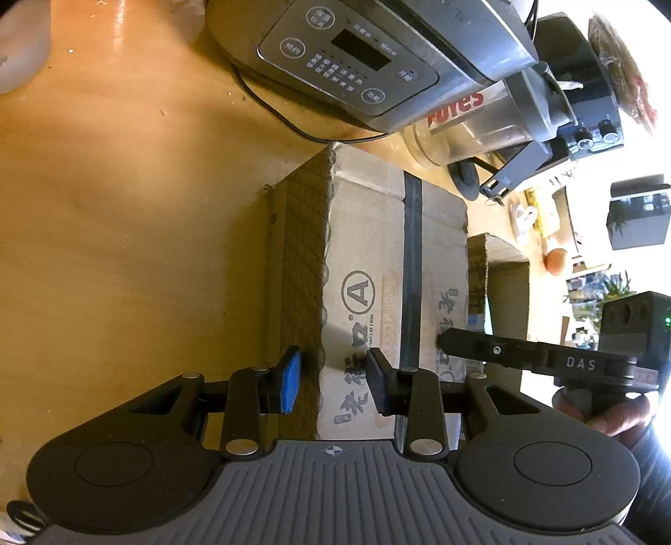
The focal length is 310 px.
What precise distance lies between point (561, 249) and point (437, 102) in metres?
0.629

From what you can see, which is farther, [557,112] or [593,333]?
[593,333]

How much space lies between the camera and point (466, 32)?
12.7cm

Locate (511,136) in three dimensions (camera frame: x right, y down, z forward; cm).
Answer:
(18.4, -14.9, 25.7)

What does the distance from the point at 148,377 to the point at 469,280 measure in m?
0.295

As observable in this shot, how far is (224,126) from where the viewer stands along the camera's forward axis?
0.700 feet

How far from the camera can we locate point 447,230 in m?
0.218

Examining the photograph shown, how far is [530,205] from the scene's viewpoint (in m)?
0.599

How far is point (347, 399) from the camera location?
157 mm

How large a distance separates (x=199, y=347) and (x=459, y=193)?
38.2cm

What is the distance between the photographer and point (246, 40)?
6.32 inches

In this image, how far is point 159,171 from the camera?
18.3cm

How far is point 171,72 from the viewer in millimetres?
185

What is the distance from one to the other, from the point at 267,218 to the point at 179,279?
0.081 meters

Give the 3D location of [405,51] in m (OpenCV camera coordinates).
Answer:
(0.046, -0.147, 0.155)

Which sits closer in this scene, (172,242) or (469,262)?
(172,242)

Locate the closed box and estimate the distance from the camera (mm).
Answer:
[378,259], 176 mm

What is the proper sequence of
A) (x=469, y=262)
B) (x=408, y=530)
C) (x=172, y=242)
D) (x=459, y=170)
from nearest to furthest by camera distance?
(x=408, y=530) → (x=172, y=242) → (x=469, y=262) → (x=459, y=170)
